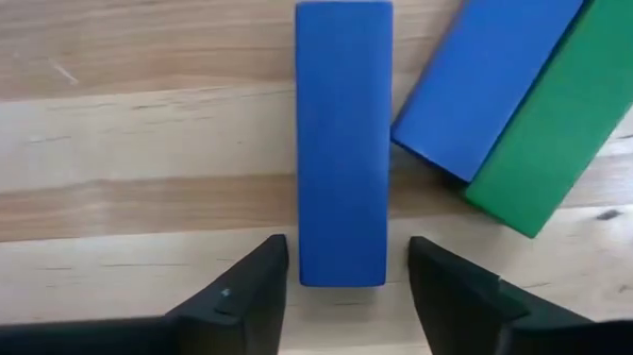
Question: Suppose two grippers wait at opposite side edges of the image. Which one, left or right, has the shorter reach to the green block at (573, 117)?
1. right
2. left
Answer: 1

Question: Suppose the green block at (573, 117) was accidentally set down in the blue block at (343, 138)'s spot. To return it, should it go left or right in this view?
1. right
2. left
Answer: 1

